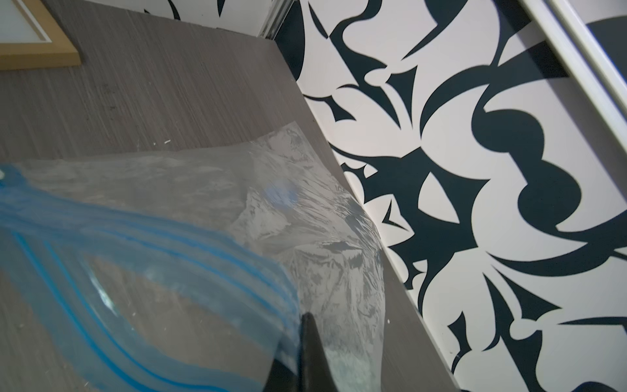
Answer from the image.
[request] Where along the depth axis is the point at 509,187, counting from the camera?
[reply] 40.3cm
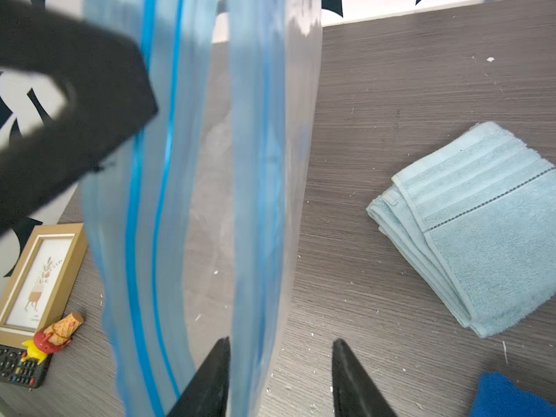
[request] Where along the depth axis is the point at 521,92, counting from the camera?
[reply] 28.2cm
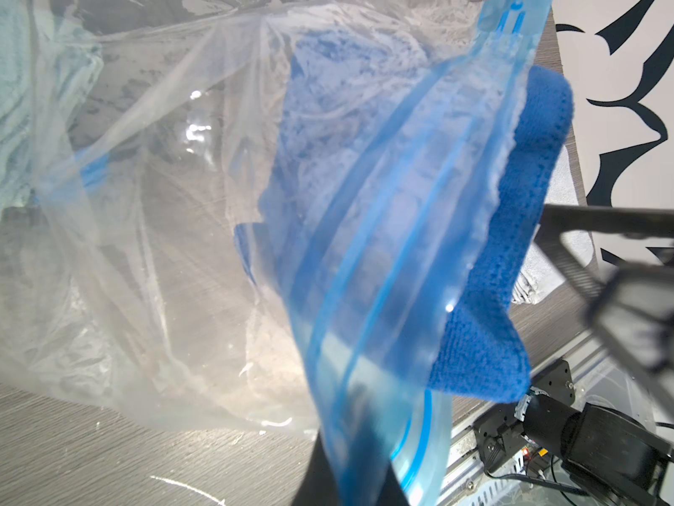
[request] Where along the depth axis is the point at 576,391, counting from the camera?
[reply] 45.8cm
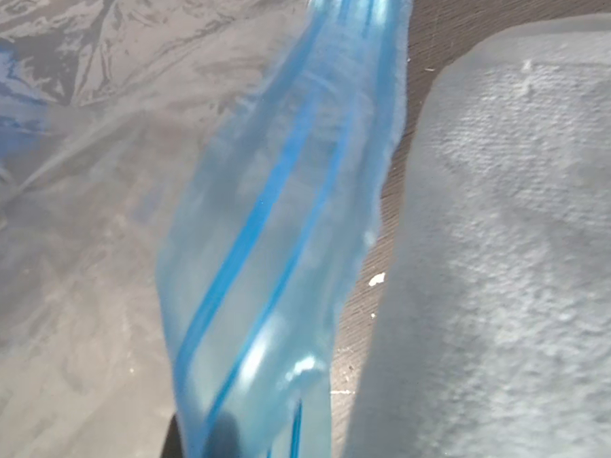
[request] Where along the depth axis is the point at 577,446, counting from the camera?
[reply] 11.4cm
